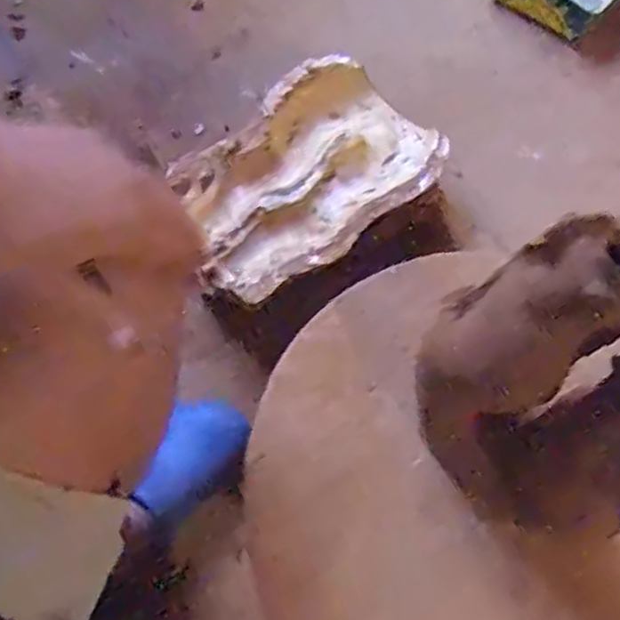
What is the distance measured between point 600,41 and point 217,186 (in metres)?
0.687

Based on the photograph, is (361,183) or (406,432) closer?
(406,432)

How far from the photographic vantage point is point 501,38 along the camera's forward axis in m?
1.087

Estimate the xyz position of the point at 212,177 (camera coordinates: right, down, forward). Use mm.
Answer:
(-119, -164, 841)

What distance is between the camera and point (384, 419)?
0.583 meters

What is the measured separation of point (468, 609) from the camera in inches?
21.25

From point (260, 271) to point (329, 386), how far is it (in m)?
0.242

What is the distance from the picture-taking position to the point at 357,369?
59.4 centimetres

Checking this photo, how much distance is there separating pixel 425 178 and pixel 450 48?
0.384 meters

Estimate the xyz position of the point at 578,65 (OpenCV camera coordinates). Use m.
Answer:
(0.437, -0.399, 1.065)

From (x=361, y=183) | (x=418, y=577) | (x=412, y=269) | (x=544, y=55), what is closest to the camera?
(x=418, y=577)

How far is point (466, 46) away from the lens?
110.2 centimetres

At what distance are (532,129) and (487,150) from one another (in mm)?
80

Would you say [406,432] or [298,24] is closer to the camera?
[406,432]

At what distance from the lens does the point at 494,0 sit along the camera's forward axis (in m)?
1.094

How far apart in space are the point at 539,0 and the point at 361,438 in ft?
2.760

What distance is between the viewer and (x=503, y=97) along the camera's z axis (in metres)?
1.089

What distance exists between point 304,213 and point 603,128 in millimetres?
562

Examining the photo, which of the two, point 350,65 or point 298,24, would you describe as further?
point 298,24

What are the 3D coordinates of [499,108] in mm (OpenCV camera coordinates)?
(312, -334, 1093)

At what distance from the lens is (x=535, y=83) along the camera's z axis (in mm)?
1076

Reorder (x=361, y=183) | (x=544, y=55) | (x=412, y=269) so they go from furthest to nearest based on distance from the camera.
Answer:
(x=544, y=55) → (x=361, y=183) → (x=412, y=269)

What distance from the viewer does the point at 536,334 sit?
346mm
